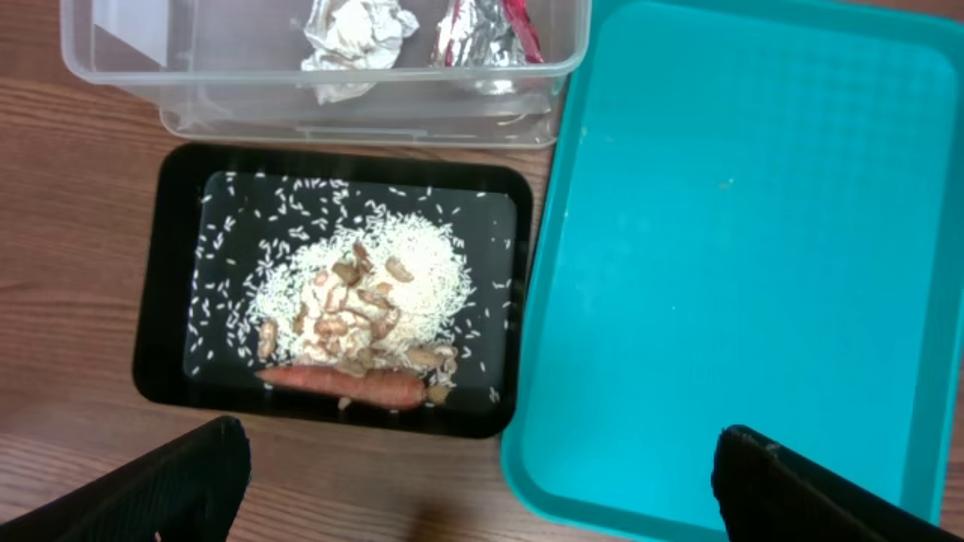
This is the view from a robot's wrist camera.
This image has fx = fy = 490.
Teleop here, how wide is the black tray located at (222, 386) so I can set the jaws in mm? No need to be exact. Number only. Answer: 196
From end to end, how long is the black tray located at (222, 386) in mm? No need to be exact. Number only. Answer: 274
distance the black tray located at (222, 386) and the silvery wrapper located at (356, 29)
Measure in mm. No need to be exact. Number only. Answer: 284
